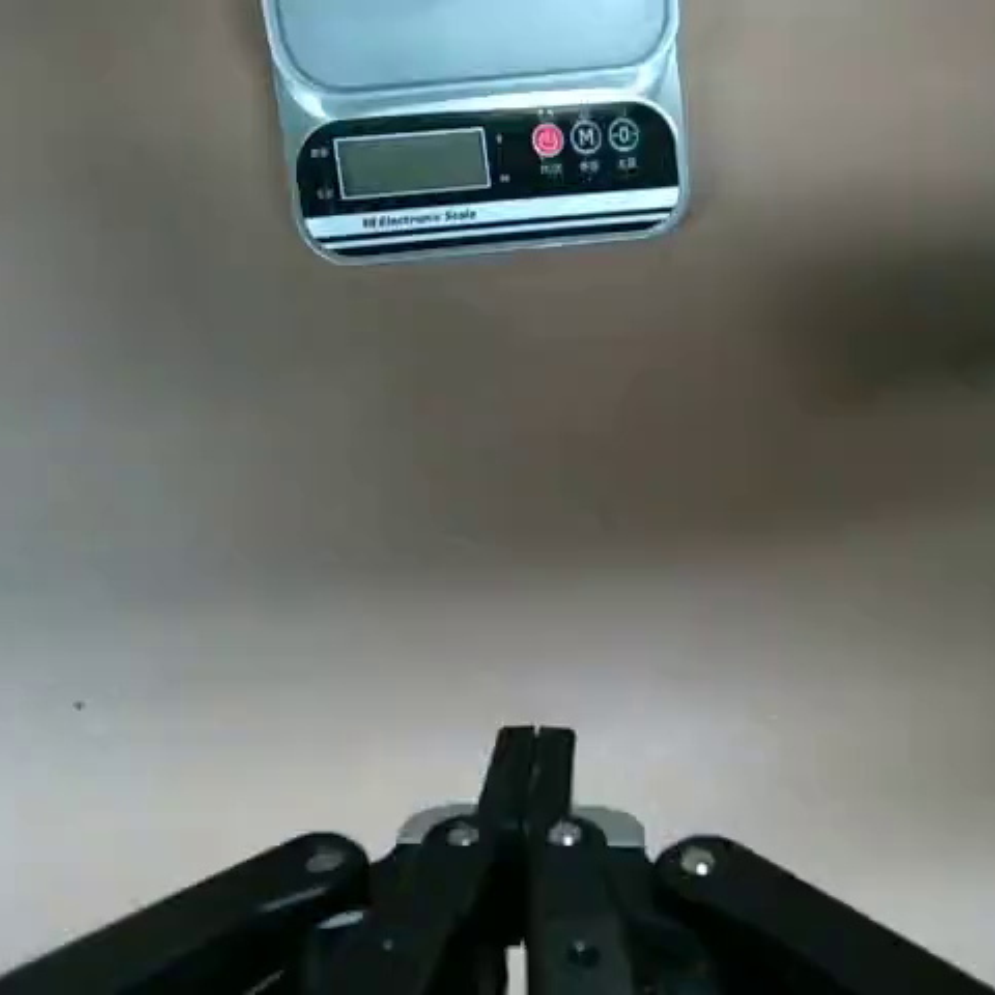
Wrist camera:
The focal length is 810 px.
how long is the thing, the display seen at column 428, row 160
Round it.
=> Around 2 inches.
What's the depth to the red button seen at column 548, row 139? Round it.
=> Around 12 inches.
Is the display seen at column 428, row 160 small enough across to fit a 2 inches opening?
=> Yes.
